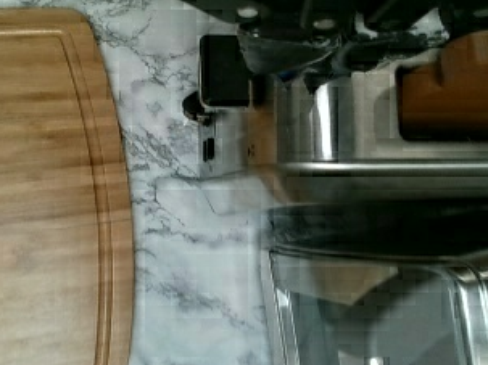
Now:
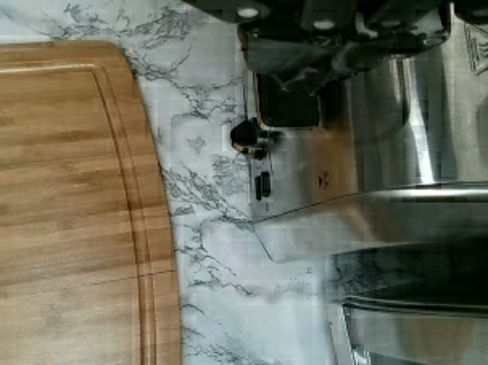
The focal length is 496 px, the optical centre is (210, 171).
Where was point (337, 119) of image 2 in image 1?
[263, 102]
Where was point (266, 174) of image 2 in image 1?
[211, 140]
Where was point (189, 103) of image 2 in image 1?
[148, 70]
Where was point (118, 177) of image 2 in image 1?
[82, 136]
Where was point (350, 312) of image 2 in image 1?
[275, 258]
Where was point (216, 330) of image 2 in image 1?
[165, 270]
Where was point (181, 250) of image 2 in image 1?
[137, 201]
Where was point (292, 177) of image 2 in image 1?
[229, 145]
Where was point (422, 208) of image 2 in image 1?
[322, 177]
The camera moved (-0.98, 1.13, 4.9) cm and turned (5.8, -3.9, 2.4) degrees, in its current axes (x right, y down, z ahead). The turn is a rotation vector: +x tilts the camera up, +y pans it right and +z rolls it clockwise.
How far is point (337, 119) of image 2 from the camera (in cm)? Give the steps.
Same point in image 1: (263, 102)
Lens distortion: small
Without the rotation = (263, 102) rotated by (-5.8, 3.9, -2.4) degrees = (295, 149)
Parallax in x = 295 - 337 = -42 px
Pixels from centre = 295 - 210 = 85 px
Depth = (focal length * move right - pixels from centre * move ahead) / parallax = (496 * (-0.98) - 85 * 4.9) / (-42) = (-486.08 - 416.5) / (-42) = -902.58 / (-42) = 21.5 cm
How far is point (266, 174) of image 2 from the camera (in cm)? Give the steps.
Same point in image 1: (211, 140)
Lens distortion: small
Without the rotation = (211, 140) rotated by (-5.8, 3.9, -2.4) degrees = (245, 190)
Parallax in x = 245 - 266 = -21 px
Pixels from centre = 245 - 210 = 35 px
Depth = (focal length * move right - pixels from centre * move ahead) / parallax = (496 * (-0.98) - 35 * 4.9) / (-21) = (-486.08 - 171.5) / (-21) = -657.58 / (-21) = 31.3 cm
